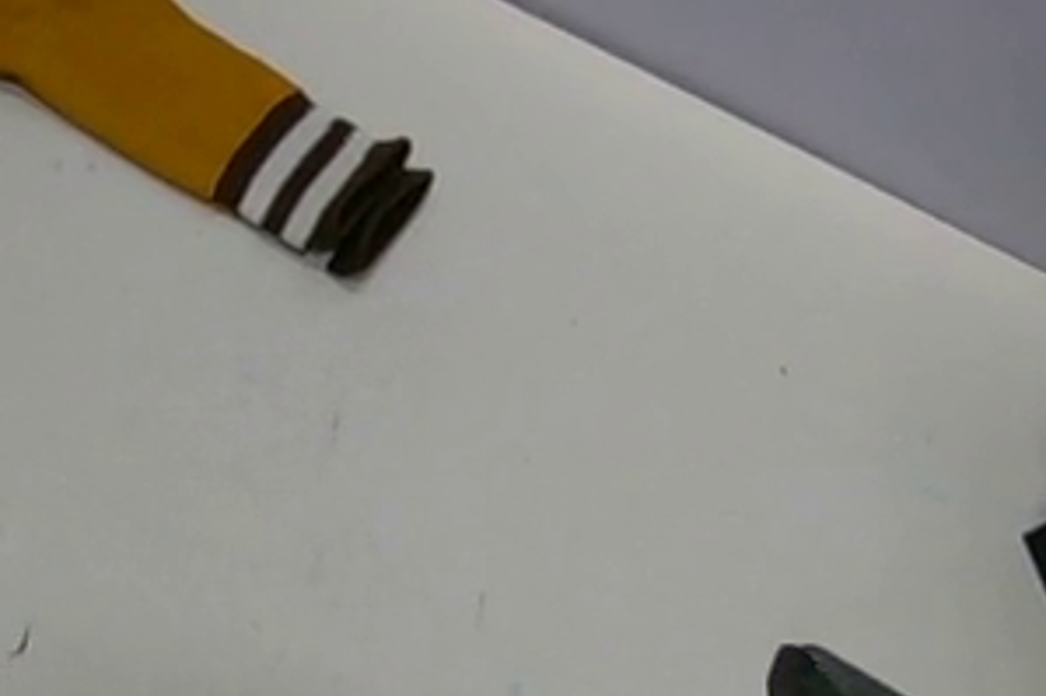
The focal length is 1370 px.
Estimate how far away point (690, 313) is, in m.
0.62
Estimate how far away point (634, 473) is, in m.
0.56
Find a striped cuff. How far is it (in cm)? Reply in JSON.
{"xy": [309, 180], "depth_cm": 55.6}
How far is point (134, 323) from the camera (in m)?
0.50
